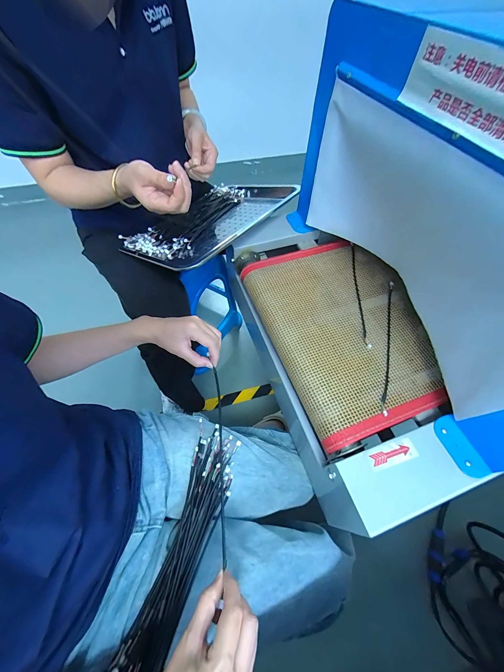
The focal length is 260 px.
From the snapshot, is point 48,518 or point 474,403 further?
point 474,403

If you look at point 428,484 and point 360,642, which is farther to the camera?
point 360,642

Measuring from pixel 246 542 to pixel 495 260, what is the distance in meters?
0.510

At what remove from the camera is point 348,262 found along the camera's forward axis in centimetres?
56.4

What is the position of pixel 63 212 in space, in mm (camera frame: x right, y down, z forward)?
(-1229, -805, 1686)

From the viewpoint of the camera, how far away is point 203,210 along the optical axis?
679 mm

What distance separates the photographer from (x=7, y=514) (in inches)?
9.06

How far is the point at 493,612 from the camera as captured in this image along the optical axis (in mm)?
606

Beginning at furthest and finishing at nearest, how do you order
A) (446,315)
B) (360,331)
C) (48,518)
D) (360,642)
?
(360,642) > (360,331) > (446,315) > (48,518)

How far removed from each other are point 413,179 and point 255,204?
16.31 inches

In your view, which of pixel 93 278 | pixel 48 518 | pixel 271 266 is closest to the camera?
pixel 48 518

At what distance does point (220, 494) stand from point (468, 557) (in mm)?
857

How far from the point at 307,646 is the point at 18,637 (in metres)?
0.881

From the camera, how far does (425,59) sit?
0.289 m

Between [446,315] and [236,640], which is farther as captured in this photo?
[446,315]

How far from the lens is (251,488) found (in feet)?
1.460

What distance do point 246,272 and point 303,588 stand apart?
0.537 m

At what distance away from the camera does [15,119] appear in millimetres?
449

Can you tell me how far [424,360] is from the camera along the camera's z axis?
0.449 metres

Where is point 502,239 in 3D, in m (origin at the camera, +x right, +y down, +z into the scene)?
(0.276, -0.107, 0.286)

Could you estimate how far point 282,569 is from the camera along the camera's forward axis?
1.219 feet

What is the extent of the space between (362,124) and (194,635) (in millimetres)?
636

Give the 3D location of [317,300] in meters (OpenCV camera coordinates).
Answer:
(0.132, -0.070, 0.518)
